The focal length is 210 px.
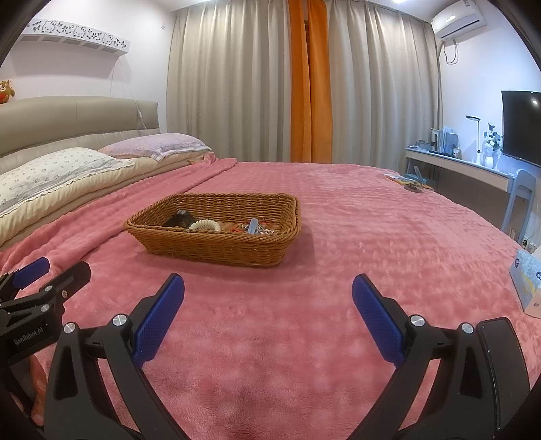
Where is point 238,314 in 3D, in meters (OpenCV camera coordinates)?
(-0.033, 0.101, 0.206)

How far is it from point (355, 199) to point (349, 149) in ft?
5.223

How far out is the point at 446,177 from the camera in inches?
61.55

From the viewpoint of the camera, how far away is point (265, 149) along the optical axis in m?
2.006

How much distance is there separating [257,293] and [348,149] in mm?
2041

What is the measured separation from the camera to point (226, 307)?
0.708 feet

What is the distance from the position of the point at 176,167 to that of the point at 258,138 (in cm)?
115.4

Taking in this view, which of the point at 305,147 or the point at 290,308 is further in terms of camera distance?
the point at 305,147

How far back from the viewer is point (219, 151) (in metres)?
2.064

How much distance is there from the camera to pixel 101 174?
0.522 m

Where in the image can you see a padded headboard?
(78, 118)

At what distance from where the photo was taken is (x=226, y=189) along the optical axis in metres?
0.724

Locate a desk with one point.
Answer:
(467, 168)

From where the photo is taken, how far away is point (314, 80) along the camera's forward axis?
1.712 m

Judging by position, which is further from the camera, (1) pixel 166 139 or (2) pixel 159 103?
(2) pixel 159 103

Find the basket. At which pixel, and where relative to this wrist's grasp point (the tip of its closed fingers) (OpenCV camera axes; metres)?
(216,249), offset (-0.074, 0.004, 0.153)

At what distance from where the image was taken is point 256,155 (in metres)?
2.034

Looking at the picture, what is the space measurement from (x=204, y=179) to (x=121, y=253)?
1.967ft

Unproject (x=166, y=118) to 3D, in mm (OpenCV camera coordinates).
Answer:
(-1180, -1166, 1982)

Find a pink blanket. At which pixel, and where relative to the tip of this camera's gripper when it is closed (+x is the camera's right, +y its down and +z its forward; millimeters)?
(338, 237), offset (126, -5, 238)

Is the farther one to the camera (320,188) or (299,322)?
(320,188)
